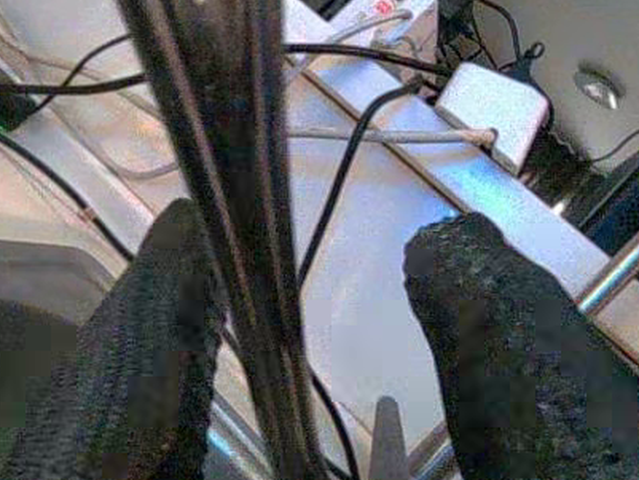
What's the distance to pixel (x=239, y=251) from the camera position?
About 6.3 cm from the camera.
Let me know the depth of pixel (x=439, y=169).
About 44.0 cm from the camera.
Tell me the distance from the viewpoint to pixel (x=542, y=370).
That's 6.9 cm.
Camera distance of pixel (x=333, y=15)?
Around 52.3 cm.
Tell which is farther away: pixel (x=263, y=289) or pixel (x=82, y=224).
Pixel (x=82, y=224) is the more distant one.
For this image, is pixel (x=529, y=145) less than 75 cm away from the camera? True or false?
True
